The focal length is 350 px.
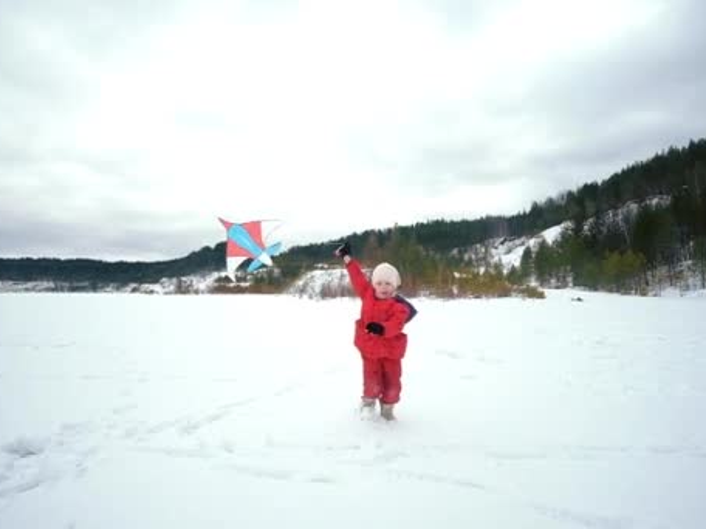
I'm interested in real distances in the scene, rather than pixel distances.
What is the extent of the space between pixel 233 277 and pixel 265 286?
39.4 m

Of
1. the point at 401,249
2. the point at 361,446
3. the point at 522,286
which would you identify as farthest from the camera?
the point at 401,249

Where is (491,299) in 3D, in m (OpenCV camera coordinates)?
(9.17, 2.29, 23.41)

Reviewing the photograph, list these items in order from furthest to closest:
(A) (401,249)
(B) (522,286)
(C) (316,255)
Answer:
(C) (316,255)
(A) (401,249)
(B) (522,286)

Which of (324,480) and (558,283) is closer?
(324,480)

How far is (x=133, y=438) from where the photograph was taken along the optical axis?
296 centimetres

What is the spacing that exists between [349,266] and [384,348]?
2.74 feet

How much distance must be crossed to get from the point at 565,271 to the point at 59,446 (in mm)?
53000

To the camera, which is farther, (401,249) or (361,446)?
(401,249)

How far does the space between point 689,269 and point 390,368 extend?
162 feet

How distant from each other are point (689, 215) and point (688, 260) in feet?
19.7

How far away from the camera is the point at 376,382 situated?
10.7 ft

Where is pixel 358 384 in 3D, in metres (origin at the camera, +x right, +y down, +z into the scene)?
(0.07, 1.54, 4.51)

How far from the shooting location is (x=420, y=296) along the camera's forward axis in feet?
86.7

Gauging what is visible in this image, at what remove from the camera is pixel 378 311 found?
10.6 ft

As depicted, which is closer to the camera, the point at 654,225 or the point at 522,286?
the point at 522,286

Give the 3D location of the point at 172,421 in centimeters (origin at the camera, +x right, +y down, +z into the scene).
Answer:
(-171, 148, 330)

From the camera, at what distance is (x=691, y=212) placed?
42373mm

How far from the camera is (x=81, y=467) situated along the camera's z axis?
8.10ft

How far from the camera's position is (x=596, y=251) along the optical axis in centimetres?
4995

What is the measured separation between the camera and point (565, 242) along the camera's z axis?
149ft

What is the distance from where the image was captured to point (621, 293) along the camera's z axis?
34.7 metres

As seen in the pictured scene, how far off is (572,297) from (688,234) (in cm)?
3287
